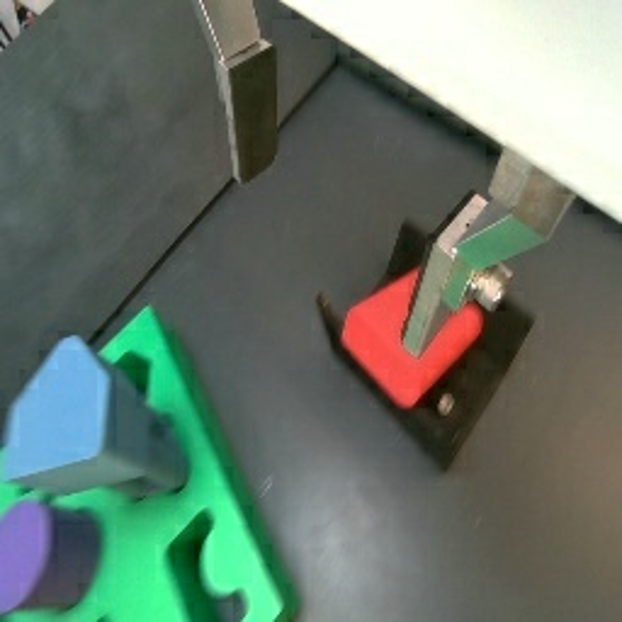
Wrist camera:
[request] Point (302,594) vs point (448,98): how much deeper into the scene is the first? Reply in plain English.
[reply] Just about 21.1 centimeters.
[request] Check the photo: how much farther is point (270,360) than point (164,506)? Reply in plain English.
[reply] By about 8.0 centimeters.
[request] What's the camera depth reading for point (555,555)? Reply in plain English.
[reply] 25.5 centimeters.
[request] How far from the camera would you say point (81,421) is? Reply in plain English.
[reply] 20.2 centimeters.
